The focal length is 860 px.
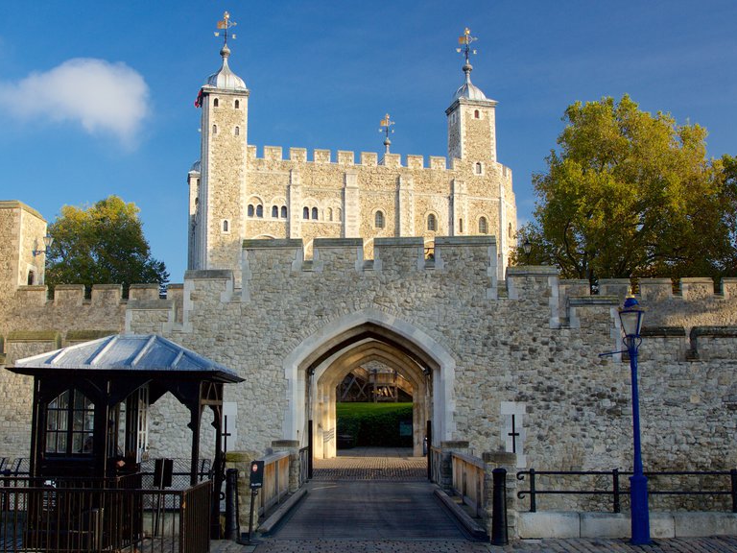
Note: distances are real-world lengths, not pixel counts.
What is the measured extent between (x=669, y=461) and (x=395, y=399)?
23.6 m

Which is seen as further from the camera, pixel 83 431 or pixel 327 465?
pixel 327 465

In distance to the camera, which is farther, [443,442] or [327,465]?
[327,465]

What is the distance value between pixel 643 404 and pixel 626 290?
222 inches

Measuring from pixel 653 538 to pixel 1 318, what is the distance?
2146 cm

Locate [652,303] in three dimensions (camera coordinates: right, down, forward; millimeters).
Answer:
(7216, 696, 22323)

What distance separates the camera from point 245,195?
207 feet

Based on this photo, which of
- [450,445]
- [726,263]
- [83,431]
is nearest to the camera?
[83,431]

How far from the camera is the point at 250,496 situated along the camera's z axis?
10.7 m

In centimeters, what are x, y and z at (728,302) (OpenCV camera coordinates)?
(909, 67, 2221)

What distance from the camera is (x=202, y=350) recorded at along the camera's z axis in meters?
17.1

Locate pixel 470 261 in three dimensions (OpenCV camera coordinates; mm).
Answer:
(2016, -294, 17173)

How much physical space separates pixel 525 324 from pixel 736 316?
825cm

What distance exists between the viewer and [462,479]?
13.7m

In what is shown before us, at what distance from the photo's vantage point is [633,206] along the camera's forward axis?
29.7m

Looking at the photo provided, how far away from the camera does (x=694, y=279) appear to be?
2191cm

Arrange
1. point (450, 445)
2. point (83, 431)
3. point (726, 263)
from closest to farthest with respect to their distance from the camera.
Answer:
point (83, 431), point (450, 445), point (726, 263)

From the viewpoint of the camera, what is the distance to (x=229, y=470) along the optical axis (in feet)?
33.9

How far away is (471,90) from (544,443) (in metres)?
59.9

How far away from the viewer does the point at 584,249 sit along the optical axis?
3004cm

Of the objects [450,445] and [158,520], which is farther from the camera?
[450,445]

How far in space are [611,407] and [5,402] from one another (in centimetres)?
1183

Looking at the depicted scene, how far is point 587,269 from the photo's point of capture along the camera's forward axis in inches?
1188
